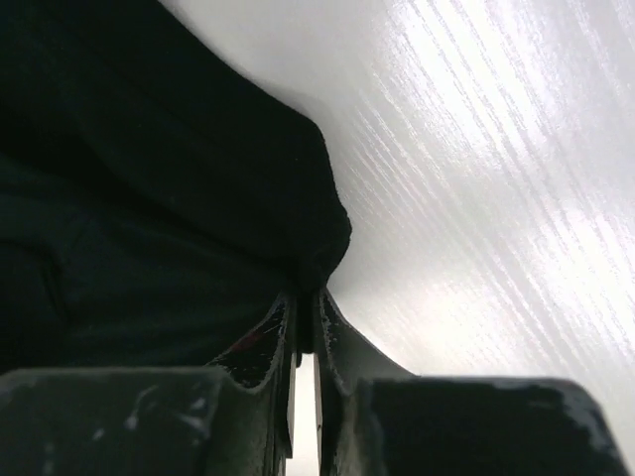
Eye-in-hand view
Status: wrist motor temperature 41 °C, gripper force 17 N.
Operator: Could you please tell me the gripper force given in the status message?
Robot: The gripper force is 17 N.
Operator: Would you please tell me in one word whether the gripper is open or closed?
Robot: Closed
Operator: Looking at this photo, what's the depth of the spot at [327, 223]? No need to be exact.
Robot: 141mm
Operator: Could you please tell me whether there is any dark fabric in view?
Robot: Yes, there is dark fabric in view.
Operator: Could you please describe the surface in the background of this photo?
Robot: It is a smooth, pale surface with faint diagonal streaks of light and shadow.
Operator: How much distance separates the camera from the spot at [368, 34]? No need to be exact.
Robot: 107mm
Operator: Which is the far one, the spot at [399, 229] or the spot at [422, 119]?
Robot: The spot at [399, 229]
